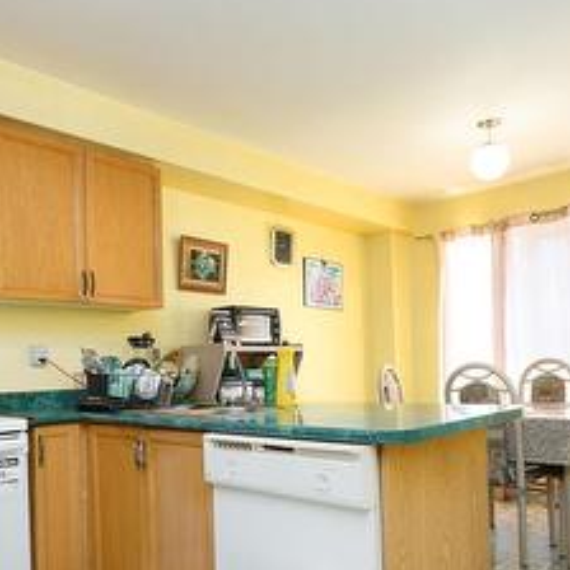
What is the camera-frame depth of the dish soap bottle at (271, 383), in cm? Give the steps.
Opposite edges: (270, 352), (270, 407)
Actual size parallel to the image plane ≈ 26.9 cm
Apparent size = 407 - 352 = 55 px
Focal length ≈ 560 px
Distance from the camera = focal length · actual size / apparent size = 560 · 26.9 / 55 = 273.9 cm
